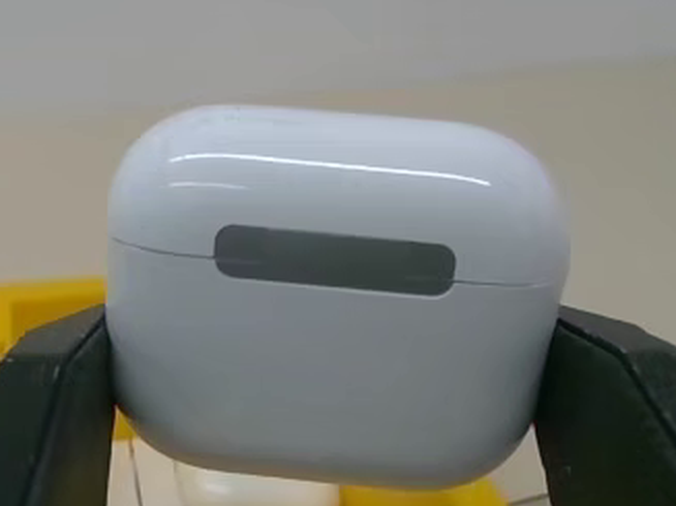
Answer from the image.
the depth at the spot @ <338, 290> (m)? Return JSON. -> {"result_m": 0.083}
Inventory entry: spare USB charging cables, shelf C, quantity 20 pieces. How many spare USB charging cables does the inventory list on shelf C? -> The inventory lists 20 pieces on shelf C.
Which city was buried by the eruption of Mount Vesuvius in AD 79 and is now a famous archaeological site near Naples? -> Pompeii
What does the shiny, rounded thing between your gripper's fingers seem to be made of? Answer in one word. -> Plastic
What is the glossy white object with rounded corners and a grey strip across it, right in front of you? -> It looks like a charging case for wireless earbuds.
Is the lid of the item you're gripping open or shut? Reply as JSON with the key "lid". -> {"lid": "shut"}
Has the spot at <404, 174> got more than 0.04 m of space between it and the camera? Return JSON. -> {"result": true}
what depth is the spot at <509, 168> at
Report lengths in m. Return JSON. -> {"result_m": 0.084}
